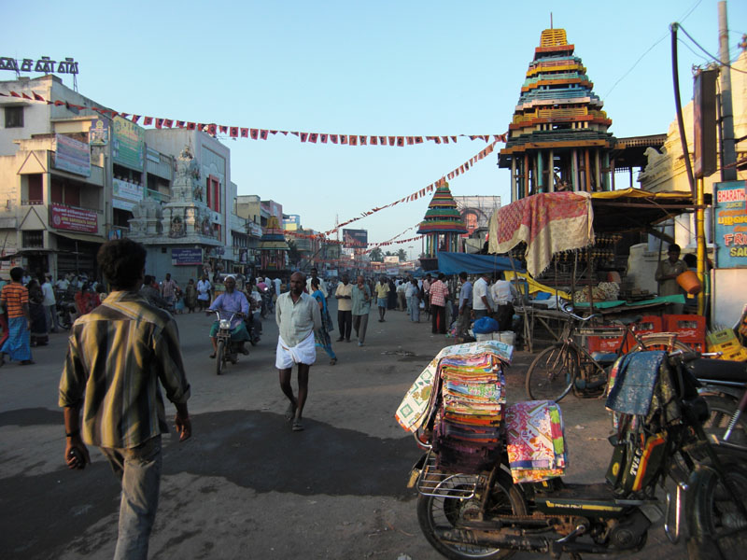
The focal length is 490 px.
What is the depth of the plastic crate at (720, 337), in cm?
489.5
